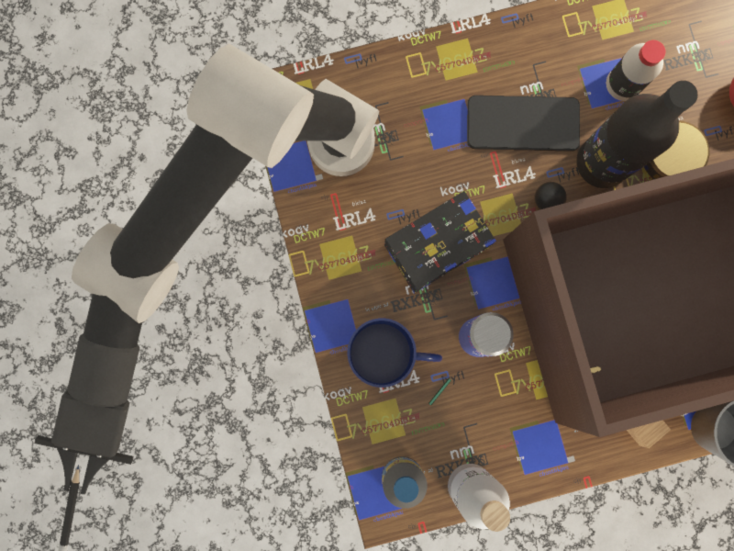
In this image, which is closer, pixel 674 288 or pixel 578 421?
pixel 578 421

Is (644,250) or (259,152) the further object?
(644,250)

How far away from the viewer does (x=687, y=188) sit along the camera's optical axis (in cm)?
104.9

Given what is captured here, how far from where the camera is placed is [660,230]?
46.29 inches

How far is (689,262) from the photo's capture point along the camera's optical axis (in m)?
1.171

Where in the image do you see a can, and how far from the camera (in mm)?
(486, 335), 1030 mm

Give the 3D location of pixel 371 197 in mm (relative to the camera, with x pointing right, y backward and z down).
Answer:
(6, -1183, -108)

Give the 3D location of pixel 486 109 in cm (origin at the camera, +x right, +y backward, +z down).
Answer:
(16.8, -118.7, -23.2)

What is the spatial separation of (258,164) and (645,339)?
978 millimetres

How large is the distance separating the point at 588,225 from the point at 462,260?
200 mm

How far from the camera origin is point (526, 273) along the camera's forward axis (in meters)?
1.085

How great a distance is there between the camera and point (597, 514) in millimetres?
1771

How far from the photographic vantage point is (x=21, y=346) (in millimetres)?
1804

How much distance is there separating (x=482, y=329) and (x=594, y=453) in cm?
26.9

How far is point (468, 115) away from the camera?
1.187 m

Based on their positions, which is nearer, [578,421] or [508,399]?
[578,421]

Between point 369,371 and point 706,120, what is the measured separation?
0.591 m

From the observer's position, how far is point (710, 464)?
5.845ft
